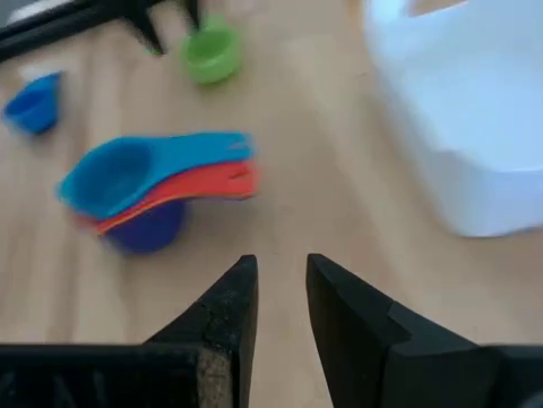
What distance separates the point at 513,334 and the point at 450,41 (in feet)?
0.81

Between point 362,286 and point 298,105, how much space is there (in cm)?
28.9

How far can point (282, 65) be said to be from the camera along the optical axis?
0.39 meters

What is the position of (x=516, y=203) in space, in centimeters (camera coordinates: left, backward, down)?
(-13.5, -21.3, 0.0)

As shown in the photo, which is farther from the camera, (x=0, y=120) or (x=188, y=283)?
(x=0, y=120)

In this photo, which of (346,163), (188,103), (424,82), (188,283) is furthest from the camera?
(188,103)

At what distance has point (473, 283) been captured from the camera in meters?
0.23

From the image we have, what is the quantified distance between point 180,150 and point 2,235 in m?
0.21

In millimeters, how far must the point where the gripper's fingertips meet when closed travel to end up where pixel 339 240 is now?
159

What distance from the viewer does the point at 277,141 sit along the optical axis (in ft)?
1.08

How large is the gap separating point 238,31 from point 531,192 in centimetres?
36.4

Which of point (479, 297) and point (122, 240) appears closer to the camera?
point (479, 297)

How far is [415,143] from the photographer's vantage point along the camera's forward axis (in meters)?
0.26

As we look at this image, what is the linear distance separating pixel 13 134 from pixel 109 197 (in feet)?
0.84

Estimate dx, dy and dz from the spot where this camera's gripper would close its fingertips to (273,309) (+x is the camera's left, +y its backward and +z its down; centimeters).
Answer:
(0.1, -13.2, 5.1)

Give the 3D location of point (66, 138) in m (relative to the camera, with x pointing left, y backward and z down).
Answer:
(0.229, -0.390, -0.072)

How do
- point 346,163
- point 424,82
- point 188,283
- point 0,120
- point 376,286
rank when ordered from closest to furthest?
point 376,286, point 188,283, point 346,163, point 424,82, point 0,120

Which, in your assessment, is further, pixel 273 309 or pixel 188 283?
pixel 188 283

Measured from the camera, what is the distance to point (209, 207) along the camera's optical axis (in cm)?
30.0

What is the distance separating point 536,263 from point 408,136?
0.11 m

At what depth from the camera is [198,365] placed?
0.04 metres

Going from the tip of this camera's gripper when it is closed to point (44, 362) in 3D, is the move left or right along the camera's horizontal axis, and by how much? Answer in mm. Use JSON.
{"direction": "left", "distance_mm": 24}

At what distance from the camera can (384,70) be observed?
279 mm

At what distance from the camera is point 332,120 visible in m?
0.33

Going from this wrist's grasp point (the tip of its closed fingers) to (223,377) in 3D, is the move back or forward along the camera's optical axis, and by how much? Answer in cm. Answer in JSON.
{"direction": "back", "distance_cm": 6.1}

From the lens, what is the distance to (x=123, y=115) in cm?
39.4

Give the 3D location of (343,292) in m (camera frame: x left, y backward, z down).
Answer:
(-0.015, -0.080, 0.019)
